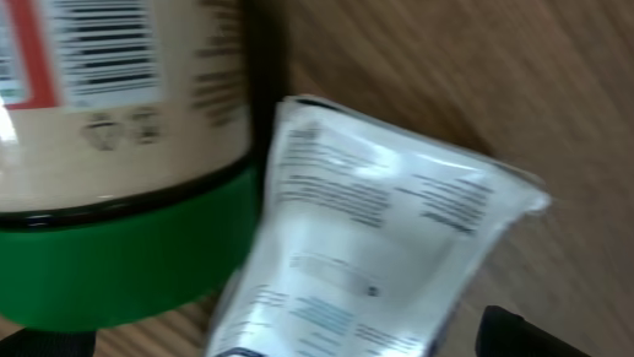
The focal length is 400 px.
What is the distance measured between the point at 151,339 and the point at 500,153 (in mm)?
147

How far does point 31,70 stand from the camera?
59mm

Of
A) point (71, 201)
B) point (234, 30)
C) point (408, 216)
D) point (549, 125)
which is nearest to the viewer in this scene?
point (71, 201)

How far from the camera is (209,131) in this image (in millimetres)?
80

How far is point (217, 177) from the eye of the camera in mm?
83

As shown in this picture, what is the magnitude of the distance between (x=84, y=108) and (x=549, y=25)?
13.1 centimetres

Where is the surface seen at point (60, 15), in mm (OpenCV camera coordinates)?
(-40, -26, 59)

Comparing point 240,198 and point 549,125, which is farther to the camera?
point 549,125

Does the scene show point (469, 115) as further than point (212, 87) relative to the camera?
Yes

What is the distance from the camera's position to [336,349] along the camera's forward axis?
12.9 cm

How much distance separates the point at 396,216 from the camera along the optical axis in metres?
0.117

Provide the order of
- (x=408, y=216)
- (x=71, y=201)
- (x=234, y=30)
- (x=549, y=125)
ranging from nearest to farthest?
(x=71, y=201), (x=234, y=30), (x=408, y=216), (x=549, y=125)

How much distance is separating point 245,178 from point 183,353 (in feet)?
0.333

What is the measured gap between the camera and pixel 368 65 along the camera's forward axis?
12.5 centimetres

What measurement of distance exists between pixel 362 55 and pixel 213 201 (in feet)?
0.228

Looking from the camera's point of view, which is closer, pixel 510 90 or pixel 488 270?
pixel 510 90

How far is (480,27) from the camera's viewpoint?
0.407 feet

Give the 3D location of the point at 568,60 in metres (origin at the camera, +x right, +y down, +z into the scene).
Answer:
(0.078, -0.037, 0.130)

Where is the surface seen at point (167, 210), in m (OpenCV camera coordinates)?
(-0.028, 0.006, 0.073)

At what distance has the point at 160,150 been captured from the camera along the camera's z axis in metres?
0.072

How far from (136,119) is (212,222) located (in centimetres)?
2.6

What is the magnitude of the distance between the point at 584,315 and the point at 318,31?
15.1 cm

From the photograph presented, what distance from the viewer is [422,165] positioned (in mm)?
112
